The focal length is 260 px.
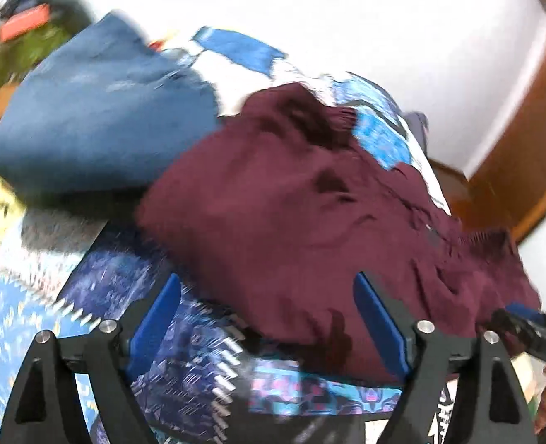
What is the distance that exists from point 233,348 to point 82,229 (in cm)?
21.9

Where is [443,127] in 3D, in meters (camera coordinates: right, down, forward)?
(1.249, -0.664, 1.446)

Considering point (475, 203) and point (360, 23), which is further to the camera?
point (475, 203)

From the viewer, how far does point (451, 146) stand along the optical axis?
157.3 cm

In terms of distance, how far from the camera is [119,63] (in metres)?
0.207

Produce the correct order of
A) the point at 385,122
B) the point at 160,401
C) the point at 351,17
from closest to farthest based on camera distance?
the point at 160,401 < the point at 385,122 < the point at 351,17

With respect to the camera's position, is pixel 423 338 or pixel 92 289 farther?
pixel 92 289

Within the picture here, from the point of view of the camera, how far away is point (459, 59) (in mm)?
1026

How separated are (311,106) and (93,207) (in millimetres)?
215

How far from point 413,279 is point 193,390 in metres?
0.193

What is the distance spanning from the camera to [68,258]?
0.205 metres

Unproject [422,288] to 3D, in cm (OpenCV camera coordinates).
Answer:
(12.9, 5.9, 18.7)

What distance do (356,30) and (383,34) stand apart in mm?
162

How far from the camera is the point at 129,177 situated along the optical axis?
0.155 meters

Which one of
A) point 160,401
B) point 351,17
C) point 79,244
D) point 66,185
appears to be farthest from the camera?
point 351,17

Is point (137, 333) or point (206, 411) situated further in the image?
point (206, 411)

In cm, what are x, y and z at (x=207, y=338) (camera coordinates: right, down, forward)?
(-4.6, 8.3, 16.3)

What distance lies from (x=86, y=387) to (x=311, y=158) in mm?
277

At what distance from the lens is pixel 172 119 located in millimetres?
170

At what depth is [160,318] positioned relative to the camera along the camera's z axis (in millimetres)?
84

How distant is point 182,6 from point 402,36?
1.204 meters

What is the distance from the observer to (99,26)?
0.618 feet

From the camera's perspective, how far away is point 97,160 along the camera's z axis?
0.142 m
